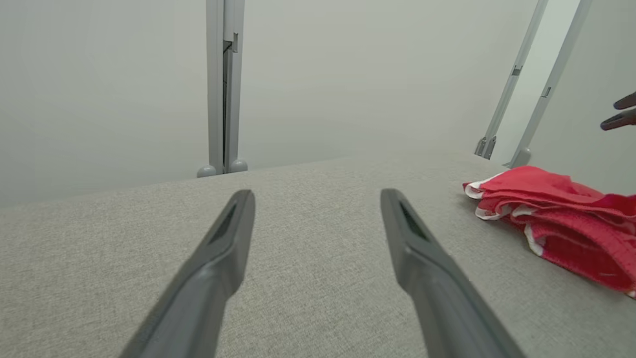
Q1. Determine whether the spot at pixel (571, 285) or the spot at pixel (267, 24) is closer to the camera.
A1. the spot at pixel (571, 285)

Q2. what is distance of the spot at pixel (452, 184) to the camera
A2. 43.9 centimetres

Q3. What's the range from the camera to the spot at pixel (145, 226)?
A3. 28.1 centimetres

Q4. Would the spot at pixel (633, 317) be more than 42 centimetres from the camera in this shot? True or false?
A4. false

Q5. How far away from the viewer does the spot at pixel (2, 239) sit?
A5. 24.8 centimetres

